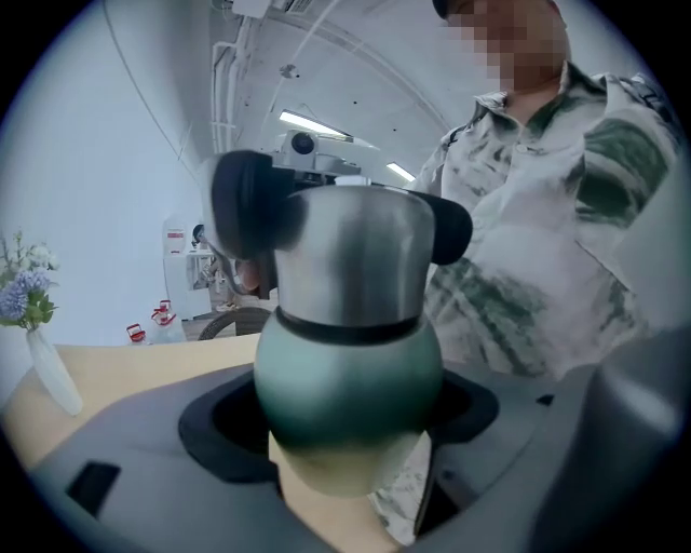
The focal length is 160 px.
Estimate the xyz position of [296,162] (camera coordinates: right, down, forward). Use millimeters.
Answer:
(-38, -93, 108)

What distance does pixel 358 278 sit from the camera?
0.195ft

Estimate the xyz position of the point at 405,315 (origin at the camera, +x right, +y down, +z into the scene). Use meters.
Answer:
(0.026, 0.015, 0.068)

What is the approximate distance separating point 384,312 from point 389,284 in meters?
0.011

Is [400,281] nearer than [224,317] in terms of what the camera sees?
Yes

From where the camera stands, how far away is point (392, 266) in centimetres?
6.1

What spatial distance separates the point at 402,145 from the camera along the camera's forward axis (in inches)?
128.38

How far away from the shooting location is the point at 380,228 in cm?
5.6

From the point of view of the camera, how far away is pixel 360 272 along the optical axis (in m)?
0.059

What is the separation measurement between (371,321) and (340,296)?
1.6 centimetres

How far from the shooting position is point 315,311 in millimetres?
64

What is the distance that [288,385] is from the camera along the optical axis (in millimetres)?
60

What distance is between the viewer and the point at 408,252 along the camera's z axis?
6.2 cm

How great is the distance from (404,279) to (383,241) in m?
0.018

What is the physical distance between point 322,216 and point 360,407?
76mm

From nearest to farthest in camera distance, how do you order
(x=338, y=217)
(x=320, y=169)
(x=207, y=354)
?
(x=338, y=217)
(x=320, y=169)
(x=207, y=354)

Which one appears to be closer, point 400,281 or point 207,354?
point 400,281

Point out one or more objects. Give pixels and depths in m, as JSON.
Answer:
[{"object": "travel cup", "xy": [348, 378], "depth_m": 0.056}]
